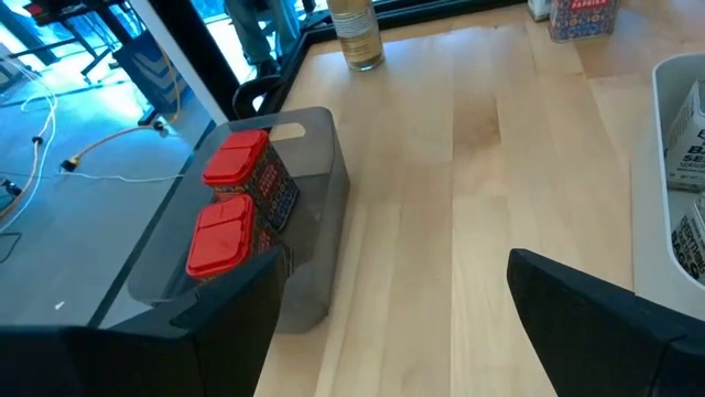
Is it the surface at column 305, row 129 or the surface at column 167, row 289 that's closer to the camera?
surface at column 167, row 289

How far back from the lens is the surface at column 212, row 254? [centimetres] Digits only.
25.3

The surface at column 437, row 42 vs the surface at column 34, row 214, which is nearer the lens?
surface at column 437, row 42

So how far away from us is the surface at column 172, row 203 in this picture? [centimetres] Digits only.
30.9

